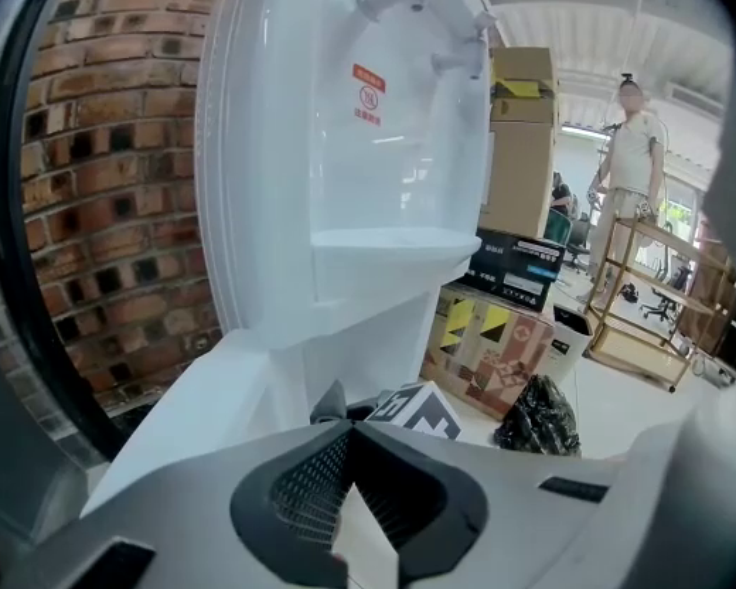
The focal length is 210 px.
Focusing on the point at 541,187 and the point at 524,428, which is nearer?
the point at 541,187

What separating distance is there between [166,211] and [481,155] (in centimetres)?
48.3

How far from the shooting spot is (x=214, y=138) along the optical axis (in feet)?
0.389

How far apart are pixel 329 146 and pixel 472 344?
0.503 metres

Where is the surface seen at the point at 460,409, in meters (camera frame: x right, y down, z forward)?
(0.249, 0.303, 0.498)

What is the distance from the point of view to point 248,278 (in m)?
0.101

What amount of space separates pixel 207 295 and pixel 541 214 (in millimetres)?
650

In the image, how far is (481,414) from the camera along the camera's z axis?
484 millimetres

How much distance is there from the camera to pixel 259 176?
0.073 m

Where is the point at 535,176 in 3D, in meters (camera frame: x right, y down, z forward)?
(0.299, -0.213, 0.303)

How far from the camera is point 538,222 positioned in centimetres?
32.5

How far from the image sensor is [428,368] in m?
0.584

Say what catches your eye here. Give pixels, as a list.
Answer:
- person (631,146)

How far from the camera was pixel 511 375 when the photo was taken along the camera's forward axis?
428 mm

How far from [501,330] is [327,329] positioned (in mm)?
445

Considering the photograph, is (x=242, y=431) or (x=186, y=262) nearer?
(x=242, y=431)

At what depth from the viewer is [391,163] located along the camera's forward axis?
0.161 meters

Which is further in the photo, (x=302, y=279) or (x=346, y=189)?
(x=346, y=189)
